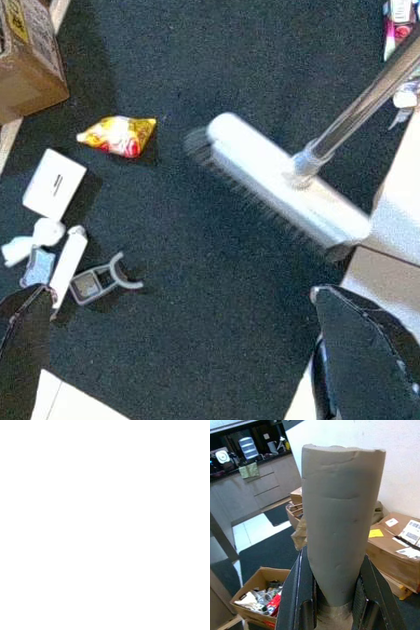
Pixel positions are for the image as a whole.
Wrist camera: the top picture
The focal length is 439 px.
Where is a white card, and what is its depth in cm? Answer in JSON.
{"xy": [53, 183], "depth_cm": 72.0}
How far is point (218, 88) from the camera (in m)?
0.717
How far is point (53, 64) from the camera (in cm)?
75.2
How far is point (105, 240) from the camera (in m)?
0.749
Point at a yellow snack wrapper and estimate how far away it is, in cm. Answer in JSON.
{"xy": [118, 136], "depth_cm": 71.0}
